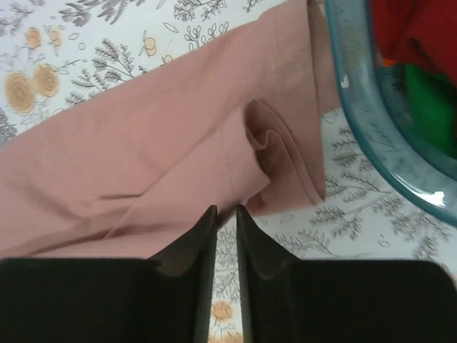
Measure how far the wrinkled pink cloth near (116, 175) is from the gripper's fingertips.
0.137m
